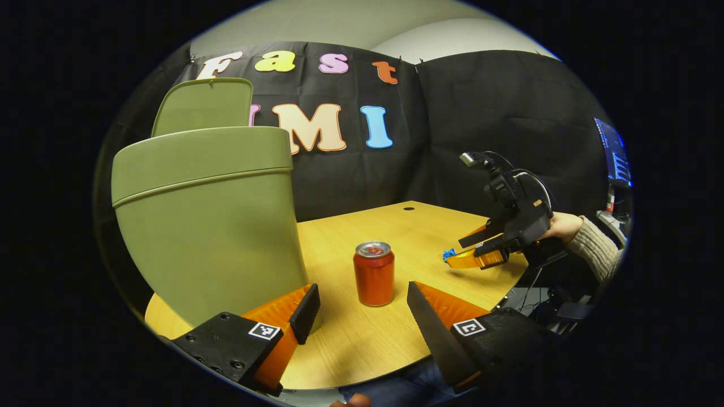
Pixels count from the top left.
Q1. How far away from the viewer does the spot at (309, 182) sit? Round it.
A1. 77 centimetres

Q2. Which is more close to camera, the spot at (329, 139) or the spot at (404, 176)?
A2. The spot at (329, 139)

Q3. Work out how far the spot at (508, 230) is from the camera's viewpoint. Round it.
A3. 20 centimetres

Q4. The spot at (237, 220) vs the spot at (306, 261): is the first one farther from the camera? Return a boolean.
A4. False

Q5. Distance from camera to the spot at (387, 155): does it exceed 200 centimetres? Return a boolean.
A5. False

